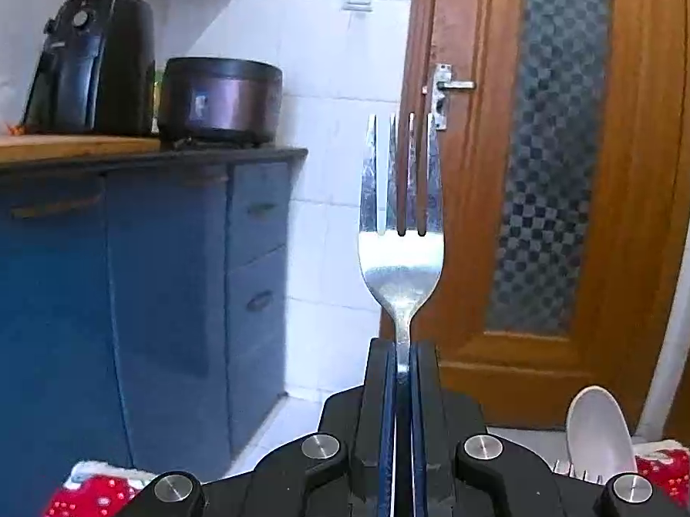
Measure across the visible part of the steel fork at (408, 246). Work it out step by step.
Real size ≈ 2.5 cm
Endpoints: (358, 246), (443, 246)
Size in the image = 443 - 358 = 85 px
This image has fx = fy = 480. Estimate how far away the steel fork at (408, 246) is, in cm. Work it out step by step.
Distance = focal length * real size / size in the image = 480 * 2.5 / 85 = 14.1 cm
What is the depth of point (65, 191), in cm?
46.7
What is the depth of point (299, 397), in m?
1.455
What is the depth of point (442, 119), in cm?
124.1
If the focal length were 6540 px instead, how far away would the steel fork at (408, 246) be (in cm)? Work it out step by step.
Distance = focal length * real size / size in the image = 6540 * 2.5 / 85 = 192.4 cm
